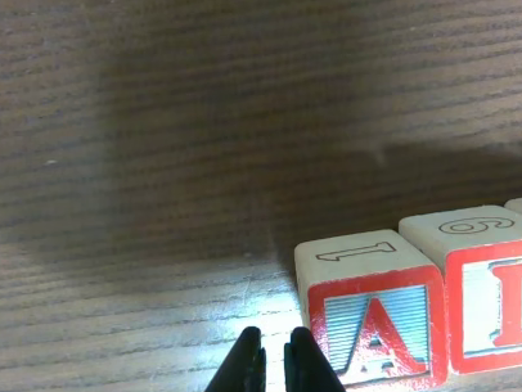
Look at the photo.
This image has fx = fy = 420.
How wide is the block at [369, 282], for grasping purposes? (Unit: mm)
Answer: Measured across, the block at [369, 282] comes to 30mm.
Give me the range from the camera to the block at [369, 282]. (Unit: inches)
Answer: From the lens, the block at [369, 282] is about 3.5in away.
